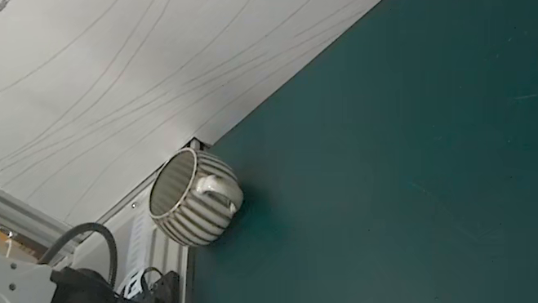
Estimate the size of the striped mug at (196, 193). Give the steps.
Real span ≈ 9.7 cm
Opposite edges: (168, 235), (219, 160)
Span in the image = sqrt((219 - 168)^2 + (235 - 160)^2) = 91 px
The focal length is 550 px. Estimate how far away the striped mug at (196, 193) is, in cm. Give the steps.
Depth = focal length * real span / span in the image = 550 * 9.7 / 91 = 58.6 cm
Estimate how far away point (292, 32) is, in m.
0.723
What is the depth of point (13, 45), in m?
0.713
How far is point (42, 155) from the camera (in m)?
0.818
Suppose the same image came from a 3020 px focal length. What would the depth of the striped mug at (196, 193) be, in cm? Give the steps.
Depth = focal length * real span / span in the image = 3020 * 9.7 / 91 = 321.9 cm
